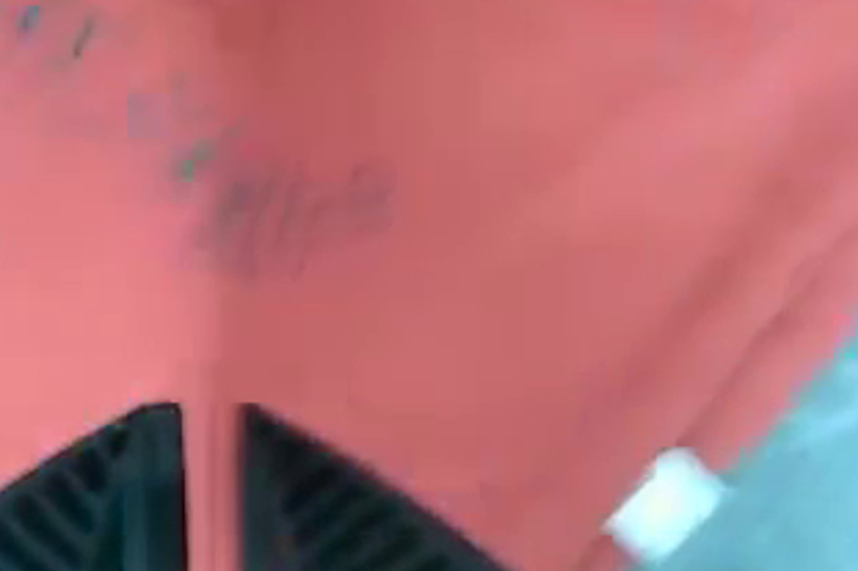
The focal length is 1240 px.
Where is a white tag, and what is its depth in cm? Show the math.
Location: (680, 489)
Edge pixels: (626, 551), (701, 467)
Size in pixels = sqrt((701 - 626)**2 + (551 - 467)**2) = 113 px
Actual size ~ 1.8 cm
Distance = focal length * actual size / size in pixels = 1240 * 1.8 / 113 = 19.8 cm
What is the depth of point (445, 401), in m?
0.197
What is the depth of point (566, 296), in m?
0.191
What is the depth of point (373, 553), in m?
0.107
